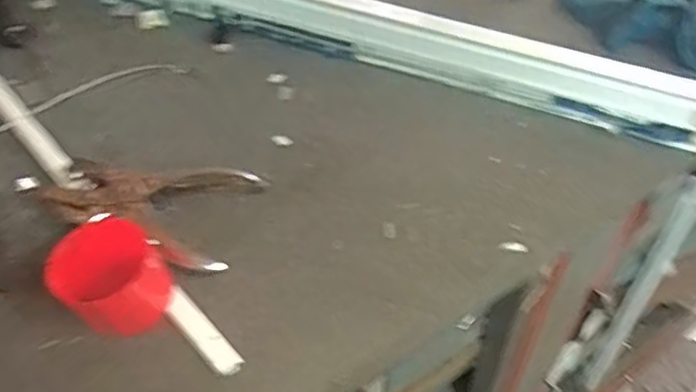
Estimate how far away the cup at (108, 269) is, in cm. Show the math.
Opposite edges: (62, 238), (163, 317)
True size across the view ≈ 8.7 cm
Size in the image = √((163 - 62)² + (317 - 238)²) = 128 px
Focal length ≈ 670 px
Distance from the camera = focal length × true size / size in the image = 670 × 8.7 / 128 = 45.5 cm
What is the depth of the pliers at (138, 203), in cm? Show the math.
Opposite edges: (35, 194), (266, 182)
True size across the view ≈ 18.4 cm
Size in the image = √((266 - 35)² + (194 - 182)²) = 231 px
Distance from the camera = focal length × true size / size in the image = 670 × 18.4 / 231 = 53.4 cm
